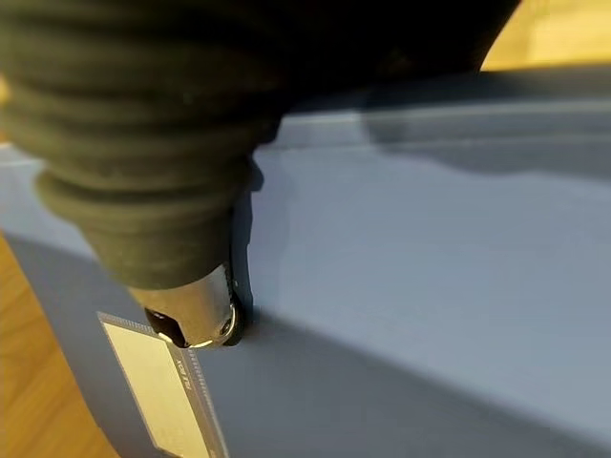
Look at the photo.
pixel (536, 392) further from lens than pixel (599, 293)
Return a boolean.
True

Farther one, pixel (589, 95) or pixel (597, 378)?
Pixel (597, 378)

i need the depth for pixel (593, 317)
Round it.
Approximately 5 inches

